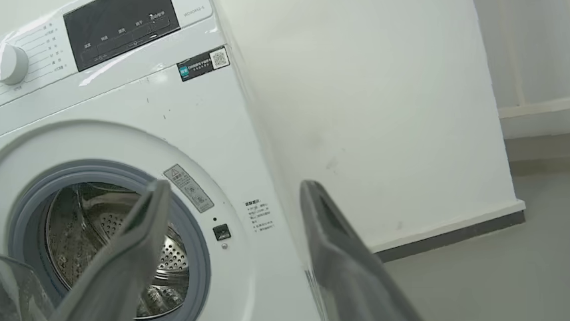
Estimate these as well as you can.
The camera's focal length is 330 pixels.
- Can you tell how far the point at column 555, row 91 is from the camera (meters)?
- About 1.481 meters.
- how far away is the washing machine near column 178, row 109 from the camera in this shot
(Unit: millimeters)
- About 417 millimeters.
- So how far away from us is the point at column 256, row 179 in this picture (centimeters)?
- About 44.2 centimeters.
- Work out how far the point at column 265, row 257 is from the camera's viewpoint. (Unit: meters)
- About 0.467 meters.
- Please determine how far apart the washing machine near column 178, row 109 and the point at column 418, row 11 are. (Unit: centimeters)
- About 83.6 centimeters.
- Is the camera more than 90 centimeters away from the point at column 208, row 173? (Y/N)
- N.
